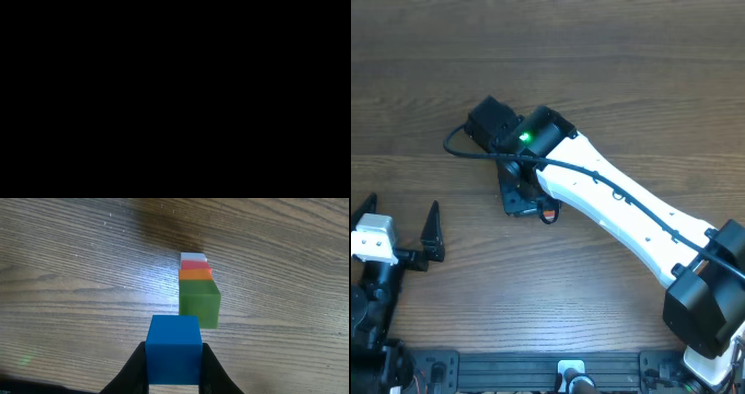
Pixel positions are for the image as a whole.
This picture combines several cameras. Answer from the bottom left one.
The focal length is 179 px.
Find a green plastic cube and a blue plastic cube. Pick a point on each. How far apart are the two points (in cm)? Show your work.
Green plastic cube: pixel (199, 307), depth ≈ 11.3 cm
Blue plastic cube: pixel (173, 336), depth ≈ 8.5 cm
Gap across the image ≈ 2.0 cm
Depth gap = 11.3 - 8.5 = 2.8 cm
Total distance = √(gap across the image² + depth gap²) = √(2.0² + 2.8²) = 3.4 cm
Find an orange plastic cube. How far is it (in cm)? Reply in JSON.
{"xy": [195, 275], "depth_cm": 14.1}
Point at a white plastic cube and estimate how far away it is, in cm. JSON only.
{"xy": [193, 256], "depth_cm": 18.5}
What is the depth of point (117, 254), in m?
0.201
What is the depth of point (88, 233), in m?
0.191
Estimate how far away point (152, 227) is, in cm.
18.9
